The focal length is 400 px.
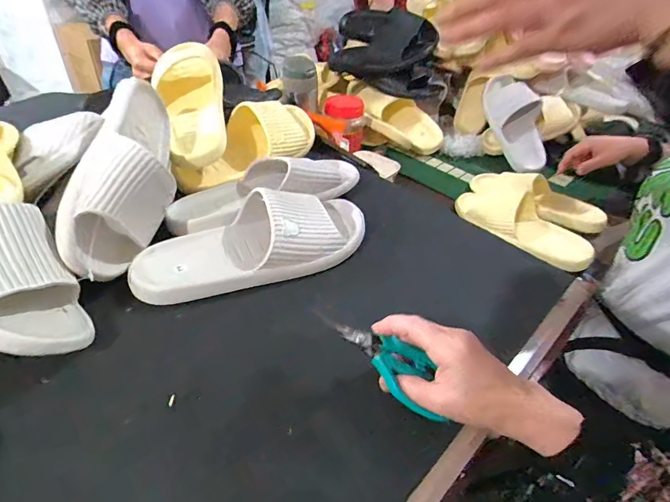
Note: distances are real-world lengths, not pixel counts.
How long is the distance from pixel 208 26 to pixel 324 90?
1.120 feet

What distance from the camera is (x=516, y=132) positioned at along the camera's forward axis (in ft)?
3.340

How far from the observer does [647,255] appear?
58.3 cm

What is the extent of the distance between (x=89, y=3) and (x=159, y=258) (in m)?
0.692

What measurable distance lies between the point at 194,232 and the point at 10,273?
0.634 feet

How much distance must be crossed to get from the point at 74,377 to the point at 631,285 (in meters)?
0.719

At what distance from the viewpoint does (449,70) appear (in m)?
1.137

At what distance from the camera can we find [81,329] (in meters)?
0.387

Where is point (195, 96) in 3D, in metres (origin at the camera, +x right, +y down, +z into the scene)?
(-0.214, -0.238, 0.621)

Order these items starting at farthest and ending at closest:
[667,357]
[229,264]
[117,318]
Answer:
[667,357] > [229,264] > [117,318]

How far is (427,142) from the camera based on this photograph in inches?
41.55

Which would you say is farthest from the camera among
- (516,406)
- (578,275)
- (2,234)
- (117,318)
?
(578,275)

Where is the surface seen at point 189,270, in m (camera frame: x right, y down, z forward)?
(-0.165, 0.022, 0.460)

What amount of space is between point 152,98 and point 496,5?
1.419 ft

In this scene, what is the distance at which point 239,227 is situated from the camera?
52.4cm

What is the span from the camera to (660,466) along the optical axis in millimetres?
311

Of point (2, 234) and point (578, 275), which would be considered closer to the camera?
point (2, 234)

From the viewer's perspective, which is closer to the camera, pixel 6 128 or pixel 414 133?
pixel 6 128

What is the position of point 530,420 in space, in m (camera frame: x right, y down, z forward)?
(0.154, 0.134, 0.318)

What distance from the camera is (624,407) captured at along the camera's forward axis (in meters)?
0.617

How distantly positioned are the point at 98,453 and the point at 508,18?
1.530 ft

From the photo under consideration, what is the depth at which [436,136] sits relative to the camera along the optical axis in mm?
1038
